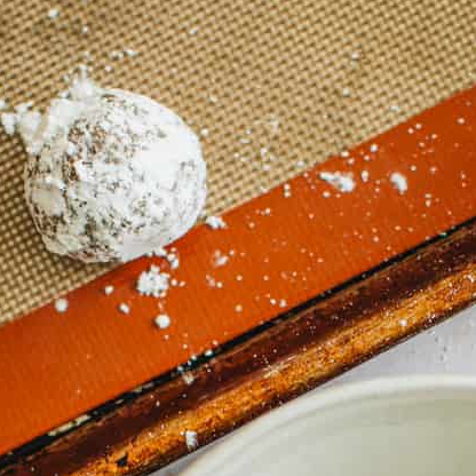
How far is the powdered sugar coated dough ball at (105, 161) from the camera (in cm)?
49.9
